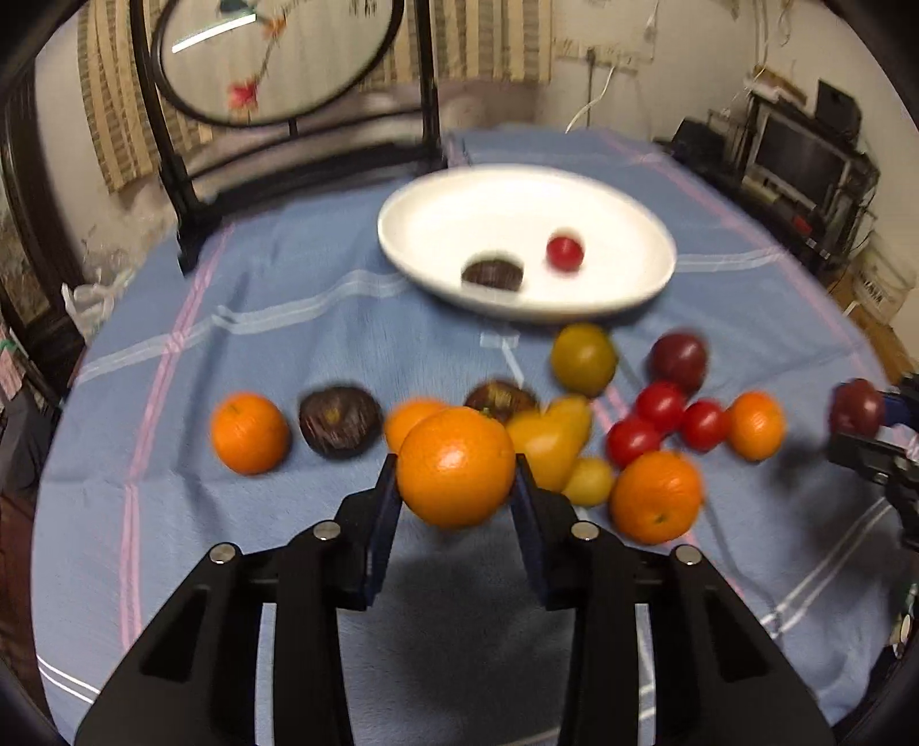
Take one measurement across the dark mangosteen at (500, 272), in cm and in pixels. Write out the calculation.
Actual size ~ 3.9 cm
Endpoints: (466, 266), (523, 277)
Apparent size = sqrt((523 - 466)**2 + (277 - 266)**2) = 58 px
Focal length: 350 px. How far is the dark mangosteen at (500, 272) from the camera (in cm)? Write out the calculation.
Distance = focal length * actual size / apparent size = 350 * 3.9 / 58 = 23.5 cm
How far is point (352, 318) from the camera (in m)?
0.241
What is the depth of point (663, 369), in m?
0.182
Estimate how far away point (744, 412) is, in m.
0.153
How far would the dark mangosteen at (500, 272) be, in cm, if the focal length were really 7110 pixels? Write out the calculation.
Distance = focal length * actual size / apparent size = 7110 * 3.9 / 58 = 478.1 cm
